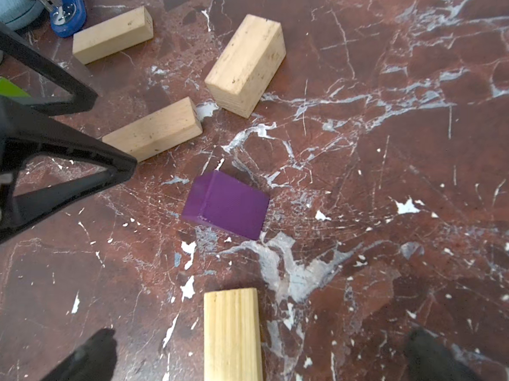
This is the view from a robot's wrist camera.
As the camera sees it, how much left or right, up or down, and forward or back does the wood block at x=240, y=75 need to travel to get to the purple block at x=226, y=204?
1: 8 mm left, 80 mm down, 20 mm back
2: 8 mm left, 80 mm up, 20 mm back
1
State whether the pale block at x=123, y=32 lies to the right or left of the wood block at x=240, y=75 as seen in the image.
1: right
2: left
2
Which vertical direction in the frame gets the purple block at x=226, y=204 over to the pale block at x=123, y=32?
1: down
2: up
2
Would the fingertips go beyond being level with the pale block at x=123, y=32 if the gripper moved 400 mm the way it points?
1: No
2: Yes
2
